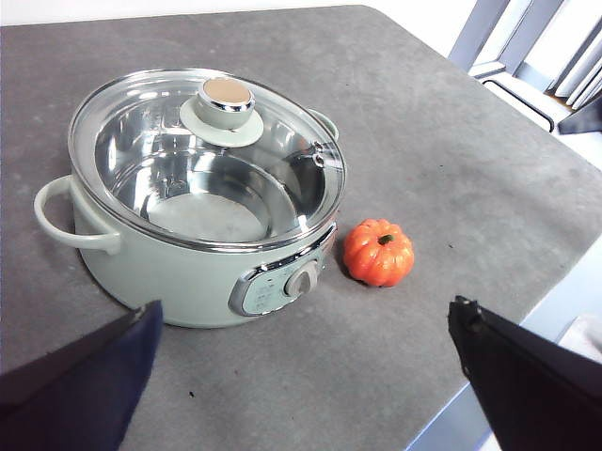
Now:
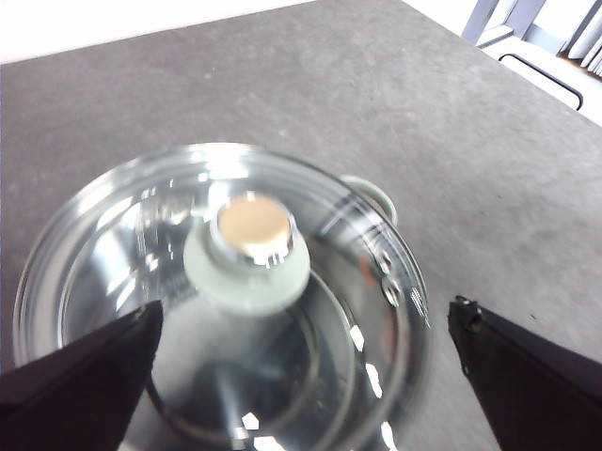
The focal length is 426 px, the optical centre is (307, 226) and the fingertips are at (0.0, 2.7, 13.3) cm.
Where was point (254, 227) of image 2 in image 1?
[227, 93]
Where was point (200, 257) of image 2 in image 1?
[191, 114]
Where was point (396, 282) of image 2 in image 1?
[324, 157]
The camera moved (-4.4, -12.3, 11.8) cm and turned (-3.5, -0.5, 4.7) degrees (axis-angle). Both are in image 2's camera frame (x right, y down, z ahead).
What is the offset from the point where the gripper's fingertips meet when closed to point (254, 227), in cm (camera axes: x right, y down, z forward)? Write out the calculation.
In image 1: (227, 93)
Lens distortion: small
Without the rotation = (227, 93) rotated by (3.5, 0.5, -4.7) degrees = (217, 71)
Shift in y = 71 − 227 = -156 px
Pixels from centre = 71 − 226 = -155 px
Depth = (focal length × move down − pixels from centre × move ahead) ÷ shift = (426 × (-12.3) − (-155) × 11.8) ÷ (-156) = (-5239.8 − (-1829)) ÷ (-156) = -3410.8 ÷ (-156) = 21.9 cm
Right of the camera = (x − centre x) × depth ÷ focal length = (254 − 307) × 21.9 ÷ 426 = -2.7 cm
Down from the camera = (y − centre y) × depth ÷ focal length = (227 − 226) × 21.9 ÷ 426 = 0.1 cm
Offset = (right, down, depth) − fingertips = (-2.7, 0.1, 21.9) − (0.0, 2.7, 13.3) = (-2.7, -2.6, 8.6) cm
Between the fingers? no
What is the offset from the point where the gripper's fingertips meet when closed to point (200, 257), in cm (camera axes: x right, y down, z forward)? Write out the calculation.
In image 1: (191, 114)
Lens distortion: small
Without the rotation = (191, 114) rotated by (3.5, 0.5, -4.7) degrees = (183, 96)
Shift in y = 96 − 257 = -161 px
Pixels from centre = 96 − 226 = -130 px
Depth = (focal length × move down − pixels from centre × move ahead) ÷ shift = (426 × (-12.3) − (-130) × 11.8) ÷ (-161) = (-5239.8 − (-1534)) ÷ (-161) = -3705.8 ÷ (-161) = 23.0 cm
Right of the camera = (x − centre x) × depth ÷ focal length = (200 − 307) × 23.0 ÷ 426 = -5.8 cm
Down from the camera = (y − centre y) × depth ÷ focal length = (257 − 226) × 23.0 ÷ 426 = 1.7 cm
Offset = (right, down, depth) − fingertips = (-5.8, 1.7, 23.0) − (0.0, 2.7, 13.3) = (-5.8, -1.0, 9.7) cm
Between the fingers? no
